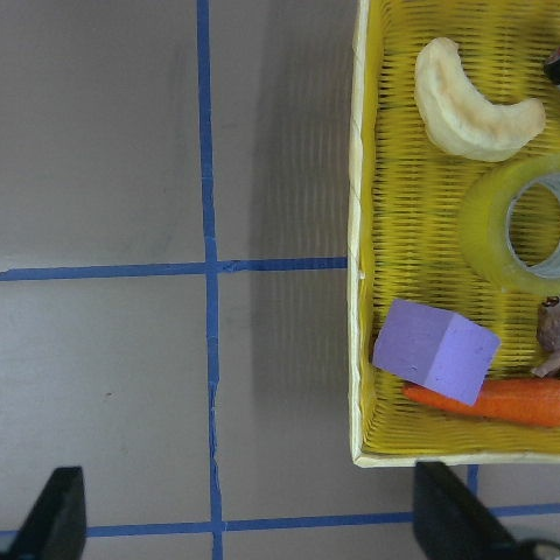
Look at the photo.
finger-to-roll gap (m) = 0.354
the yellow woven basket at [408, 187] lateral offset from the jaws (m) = right: 0.158
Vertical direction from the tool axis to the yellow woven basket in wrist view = up
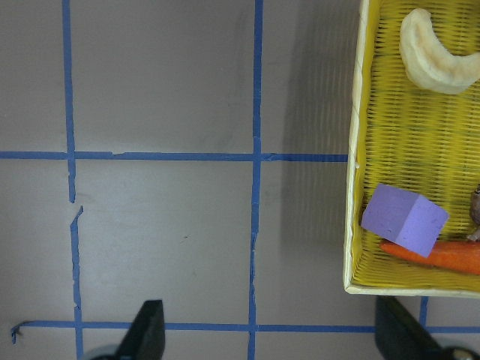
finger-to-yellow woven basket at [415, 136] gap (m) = 0.371
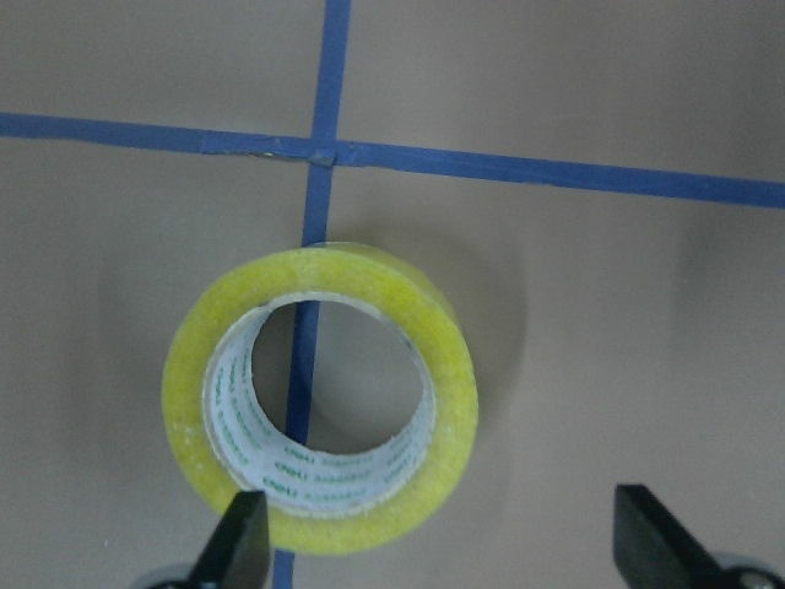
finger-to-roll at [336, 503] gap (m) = 0.061
